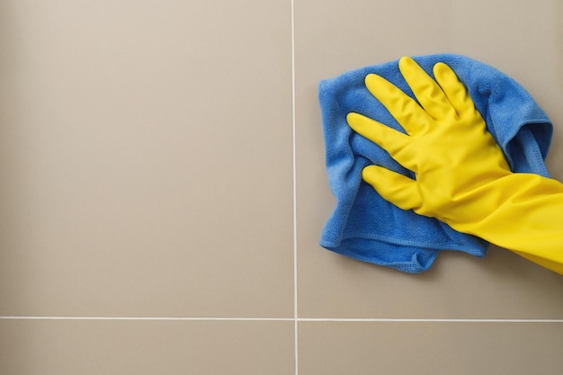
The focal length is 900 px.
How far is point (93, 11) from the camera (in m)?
0.992
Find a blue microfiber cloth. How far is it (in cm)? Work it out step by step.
Pixel: (355, 153)
Edge pixels: (321, 236), (521, 86)
Apparent size = sqrt((521 - 321)^2 + (236 - 86)^2) = 250 px
Real size ≈ 26.5 cm
Depth = focal length * real size / apparent size = 900 * 26.5 / 250 = 95.4 cm
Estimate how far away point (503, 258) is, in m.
0.973
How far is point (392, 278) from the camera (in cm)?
97.0
